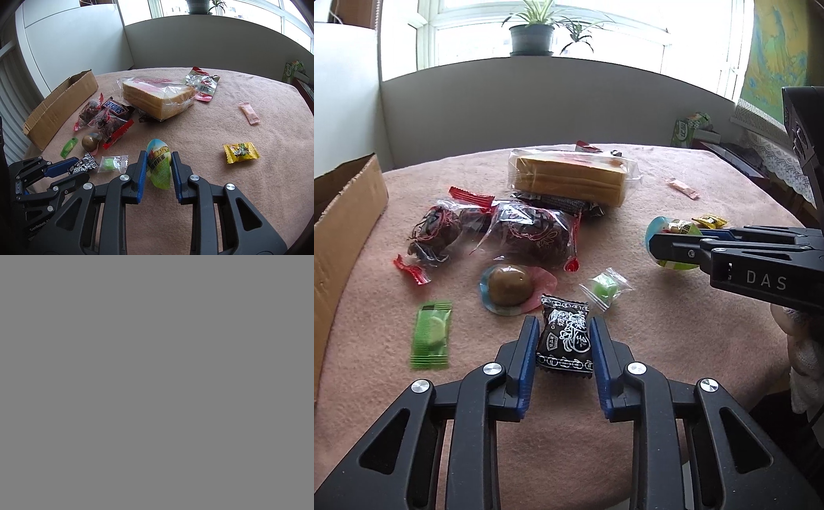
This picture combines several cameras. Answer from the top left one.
Operator: Along the viewing direction, how far away is the pink sachet at (249, 114)? Use cm. Return JSON.
Robot: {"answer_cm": 15.4}
Operator: What is the distance between the pink sachet at (249, 114) and the point at (131, 187), measured point to point? Use cm. Return JSON.
Robot: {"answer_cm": 19.5}
Operator: Report the point-to-point distance between the green sweet at (112, 164) and the silver-red bag at (204, 83). Use cm. Return JSON.
Robot: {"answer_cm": 21.4}
Operator: Report the point-to-point distance between the yellow candy at (240, 153) and the point at (107, 170). Use cm. Return JSON.
Robot: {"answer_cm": 16.4}
